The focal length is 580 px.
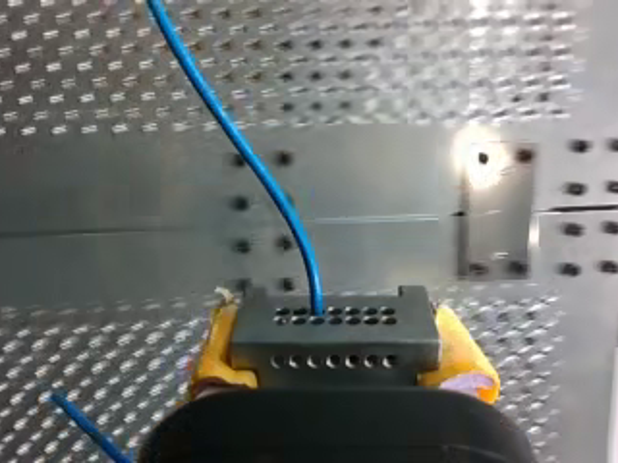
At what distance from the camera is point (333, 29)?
394mm

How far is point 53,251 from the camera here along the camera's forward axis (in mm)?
411

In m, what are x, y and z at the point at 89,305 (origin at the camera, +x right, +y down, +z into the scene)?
(-0.156, 0.053, 0.419)

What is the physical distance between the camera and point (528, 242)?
420mm

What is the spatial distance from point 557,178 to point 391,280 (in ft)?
0.459

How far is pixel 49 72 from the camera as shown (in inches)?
15.39

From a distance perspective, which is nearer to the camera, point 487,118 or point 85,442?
point 487,118

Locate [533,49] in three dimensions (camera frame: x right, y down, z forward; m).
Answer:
(0.155, -0.125, 0.401)

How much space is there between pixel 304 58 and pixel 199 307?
190mm

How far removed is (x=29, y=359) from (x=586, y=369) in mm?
417

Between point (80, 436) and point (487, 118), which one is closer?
point (487, 118)

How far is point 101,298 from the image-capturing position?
0.418 metres

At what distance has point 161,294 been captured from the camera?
0.420 m

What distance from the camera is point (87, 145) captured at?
40.0 centimetres

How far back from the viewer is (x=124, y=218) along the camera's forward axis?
0.409m

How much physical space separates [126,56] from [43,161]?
90mm

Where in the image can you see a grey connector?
(333,321)
